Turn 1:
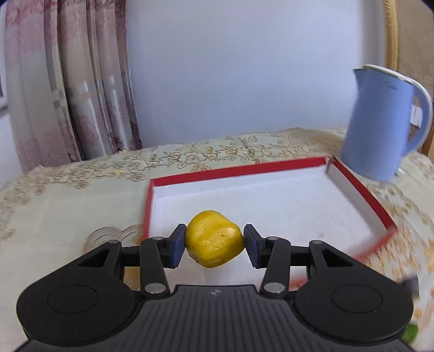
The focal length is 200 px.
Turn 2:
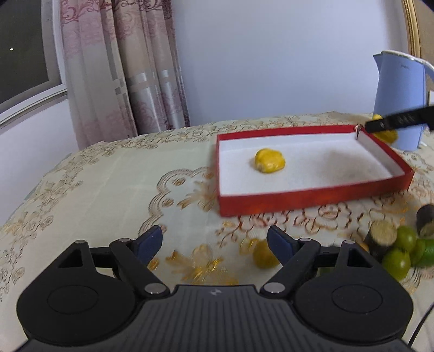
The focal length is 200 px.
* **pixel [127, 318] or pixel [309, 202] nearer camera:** pixel [127, 318]
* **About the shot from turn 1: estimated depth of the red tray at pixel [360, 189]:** 26.2 centimeters
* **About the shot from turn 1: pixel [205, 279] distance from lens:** 19.3 centimeters
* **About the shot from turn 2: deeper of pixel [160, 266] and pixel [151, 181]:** pixel [151, 181]
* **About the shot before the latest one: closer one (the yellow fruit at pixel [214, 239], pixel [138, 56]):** the yellow fruit at pixel [214, 239]
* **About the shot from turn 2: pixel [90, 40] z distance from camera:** 50.0 centimeters
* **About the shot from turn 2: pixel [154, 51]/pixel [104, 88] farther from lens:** pixel [154, 51]
